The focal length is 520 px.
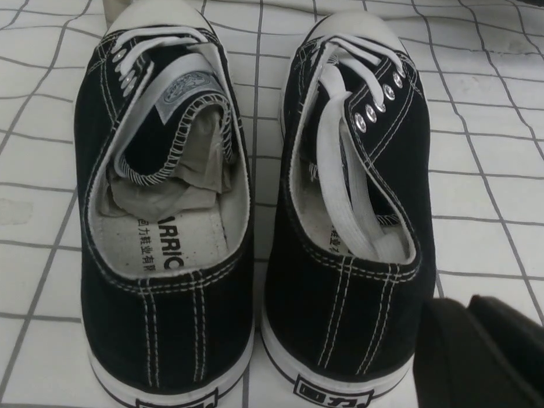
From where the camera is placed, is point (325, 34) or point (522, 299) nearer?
point (522, 299)

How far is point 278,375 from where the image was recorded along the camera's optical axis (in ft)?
0.724

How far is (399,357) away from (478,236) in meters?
0.128

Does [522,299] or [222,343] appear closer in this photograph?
[222,343]

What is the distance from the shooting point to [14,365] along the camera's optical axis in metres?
0.212

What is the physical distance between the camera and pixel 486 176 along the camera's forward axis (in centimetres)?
33.0

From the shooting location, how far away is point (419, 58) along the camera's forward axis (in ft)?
1.387

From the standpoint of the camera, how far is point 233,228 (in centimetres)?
23.3

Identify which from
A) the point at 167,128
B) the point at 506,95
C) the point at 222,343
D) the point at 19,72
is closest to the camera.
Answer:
the point at 222,343

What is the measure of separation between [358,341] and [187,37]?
0.192 meters

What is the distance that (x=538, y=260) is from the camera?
28.6cm

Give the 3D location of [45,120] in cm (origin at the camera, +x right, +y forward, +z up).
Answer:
(-14.0, 32.1, 5.2)

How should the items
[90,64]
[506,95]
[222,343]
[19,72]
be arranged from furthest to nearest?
[506,95] > [19,72] > [90,64] > [222,343]

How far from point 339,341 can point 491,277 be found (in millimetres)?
127

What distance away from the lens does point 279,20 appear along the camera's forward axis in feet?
1.450

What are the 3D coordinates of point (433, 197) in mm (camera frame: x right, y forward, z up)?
(95, 311, 4)

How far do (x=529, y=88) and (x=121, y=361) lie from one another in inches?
14.60

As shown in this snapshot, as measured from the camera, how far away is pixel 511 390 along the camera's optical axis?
8.5cm

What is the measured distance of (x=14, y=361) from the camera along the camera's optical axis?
0.698 feet

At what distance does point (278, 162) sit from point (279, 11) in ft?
0.637

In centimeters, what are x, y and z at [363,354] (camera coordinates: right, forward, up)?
(3.2, 18.5, -5.3)

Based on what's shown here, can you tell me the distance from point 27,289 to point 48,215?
0.046 m

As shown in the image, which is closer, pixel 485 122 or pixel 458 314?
pixel 458 314
